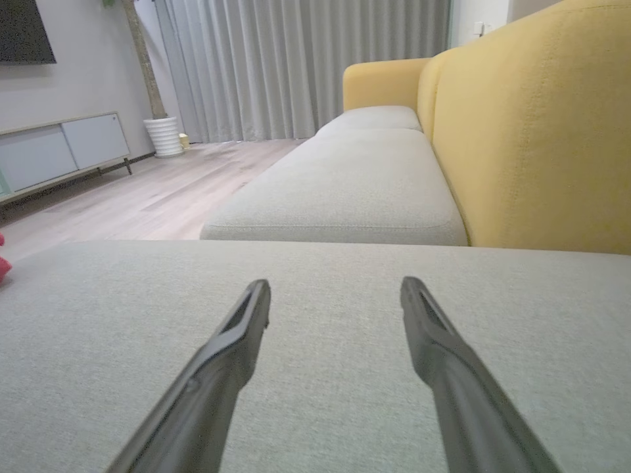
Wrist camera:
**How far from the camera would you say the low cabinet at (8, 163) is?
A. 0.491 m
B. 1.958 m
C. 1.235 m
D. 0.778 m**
B

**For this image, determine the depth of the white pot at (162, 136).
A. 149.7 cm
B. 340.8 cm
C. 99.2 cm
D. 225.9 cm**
B

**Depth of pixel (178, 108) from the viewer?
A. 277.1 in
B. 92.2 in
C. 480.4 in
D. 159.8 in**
D

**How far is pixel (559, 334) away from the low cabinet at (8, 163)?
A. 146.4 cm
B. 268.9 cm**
B

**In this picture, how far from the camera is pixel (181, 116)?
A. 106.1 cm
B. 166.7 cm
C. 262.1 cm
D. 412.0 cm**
D

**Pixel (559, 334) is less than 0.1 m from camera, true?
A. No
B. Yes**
A

